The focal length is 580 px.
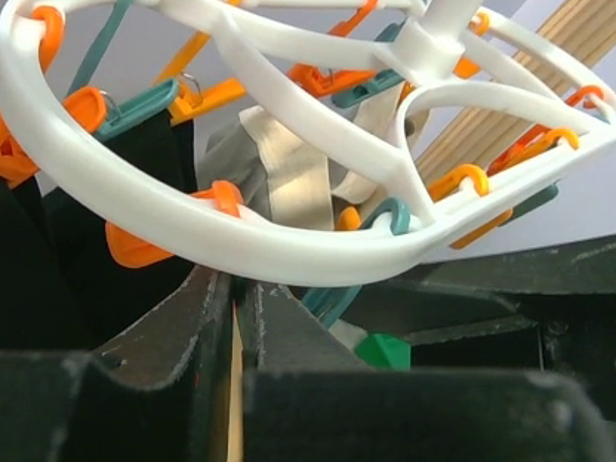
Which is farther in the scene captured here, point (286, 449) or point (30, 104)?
point (30, 104)

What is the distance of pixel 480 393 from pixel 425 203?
10.4cm

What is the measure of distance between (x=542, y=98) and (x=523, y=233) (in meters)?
0.717

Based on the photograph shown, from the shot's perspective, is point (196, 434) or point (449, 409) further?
point (196, 434)

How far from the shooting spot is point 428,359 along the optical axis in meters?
0.213

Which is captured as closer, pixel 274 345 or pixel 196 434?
pixel 196 434

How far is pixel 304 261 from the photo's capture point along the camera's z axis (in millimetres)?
114

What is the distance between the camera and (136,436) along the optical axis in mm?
49

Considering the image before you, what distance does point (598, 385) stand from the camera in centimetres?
17.8

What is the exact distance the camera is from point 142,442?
0.165 ft

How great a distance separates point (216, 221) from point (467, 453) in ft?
0.265

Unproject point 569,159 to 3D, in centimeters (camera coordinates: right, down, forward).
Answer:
(8.9, -2.5, 20.2)

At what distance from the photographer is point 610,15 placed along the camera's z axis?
0.406 meters

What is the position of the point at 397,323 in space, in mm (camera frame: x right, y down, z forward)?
(30, 31, 199)

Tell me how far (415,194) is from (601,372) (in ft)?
0.292

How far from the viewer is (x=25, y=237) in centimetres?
17.2

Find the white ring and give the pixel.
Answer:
(285, 250)

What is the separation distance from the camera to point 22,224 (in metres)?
0.170
